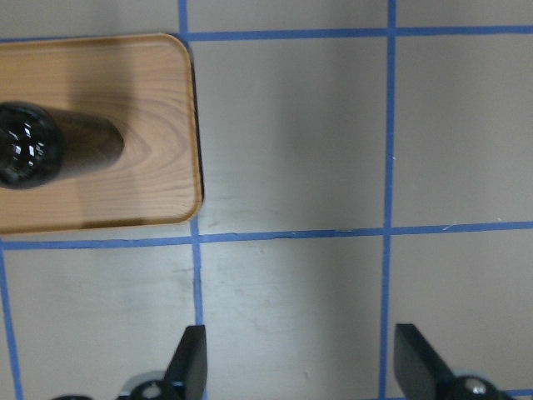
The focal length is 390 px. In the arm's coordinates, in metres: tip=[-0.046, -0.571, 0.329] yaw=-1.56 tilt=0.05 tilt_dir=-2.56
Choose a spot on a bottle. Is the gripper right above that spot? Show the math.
Bottle: at (47, 143)
Spot straight below the gripper: (271, 210)
Gap right in the image ≈ -0.180 m
Gap up in the image ≈ 0.083 m
Image right, in the arm's axes = (cos(yaw), sin(yaw)) = (cos(-1.56), sin(-1.56)) = (0.011, -1.000)
Image up, in the arm's axes = (-sin(yaw), cos(yaw)) = (1.000, 0.011)
Move = gap right × image right + gap up × image up = -0.180 × (0.011, -1.000) + 0.083 × (1.000, 0.011) = (0.081, 0.181) m
Target = tip + move = (-0.046, -0.571) + (0.081, 0.181) = (0.035, -0.390) m
Length of the move = √(0.081² + 0.181²) = 0.198 m
Lined up (within 0.02 m)? 0.198 ≥ 0.02, so no
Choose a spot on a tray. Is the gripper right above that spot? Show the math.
Tray: at (132, 81)
Spot straight below the gripper: (271, 210)
Gap right in the image ≈ -0.160 m
Gap up in the image ≈ 0.154 m
Image right, in the arm's axes = (cos(yaw), sin(yaw)) = (cos(-1.56), sin(-1.56)) = (0.011, -1.000)
Image up, in the arm's axes = (-sin(yaw), cos(yaw)) = (1.000, 0.011)
Move = gap right × image right + gap up × image up = -0.160 × (0.011, -1.000) + 0.154 × (1.000, 0.011) = (0.152, 0.162) m
Target = tip + move = (-0.046, -0.571) + (0.152, 0.162) = (0.106, -0.409) m
Length of the move = √(0.152² + 0.162²) = 0.222 m
Lined up (within 0.02 m)? 0.222 ≥ 0.02, so no
